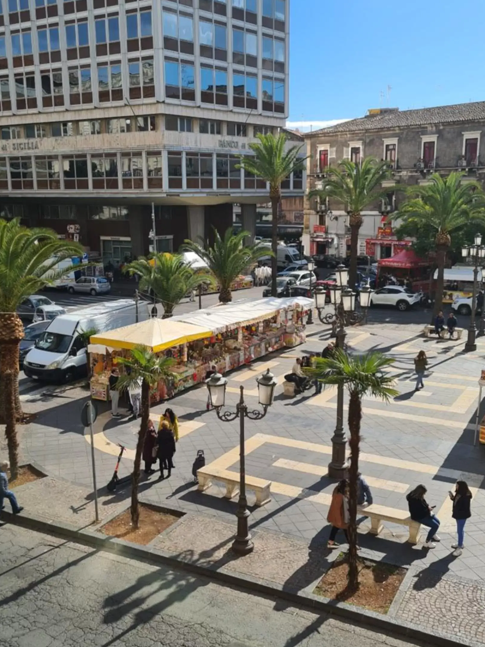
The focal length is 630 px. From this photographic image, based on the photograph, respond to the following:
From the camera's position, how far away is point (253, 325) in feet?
85.9

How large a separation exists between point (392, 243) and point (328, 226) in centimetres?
879

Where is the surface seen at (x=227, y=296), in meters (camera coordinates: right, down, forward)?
(-0.71, -1.27, 30.08)

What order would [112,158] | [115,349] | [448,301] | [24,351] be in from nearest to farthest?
[115,349]
[24,351]
[448,301]
[112,158]

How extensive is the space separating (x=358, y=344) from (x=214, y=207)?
30524 mm

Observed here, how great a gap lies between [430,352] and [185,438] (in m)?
13.7

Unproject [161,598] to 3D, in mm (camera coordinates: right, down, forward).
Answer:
(-1288, 4398, 10032)

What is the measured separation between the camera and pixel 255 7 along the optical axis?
1934 inches

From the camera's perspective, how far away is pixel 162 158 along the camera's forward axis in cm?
4343

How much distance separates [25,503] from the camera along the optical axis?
1343 centimetres

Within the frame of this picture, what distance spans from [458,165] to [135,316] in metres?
32.5

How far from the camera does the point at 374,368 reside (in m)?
9.54

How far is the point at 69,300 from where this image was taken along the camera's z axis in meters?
40.6

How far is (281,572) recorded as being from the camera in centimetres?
1061

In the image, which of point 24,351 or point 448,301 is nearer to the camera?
point 24,351

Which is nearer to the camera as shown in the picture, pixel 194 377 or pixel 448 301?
pixel 194 377

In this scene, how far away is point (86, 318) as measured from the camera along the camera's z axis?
23754 millimetres

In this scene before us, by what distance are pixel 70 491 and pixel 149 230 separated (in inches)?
1540

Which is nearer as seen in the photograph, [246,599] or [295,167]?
[246,599]

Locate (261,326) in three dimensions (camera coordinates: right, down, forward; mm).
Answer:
(821, 139, 27236)

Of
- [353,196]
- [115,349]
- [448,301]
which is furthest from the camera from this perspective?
[448,301]

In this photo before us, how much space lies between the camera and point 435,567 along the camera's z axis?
35.5 ft

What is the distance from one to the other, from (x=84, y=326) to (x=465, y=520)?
15949 mm
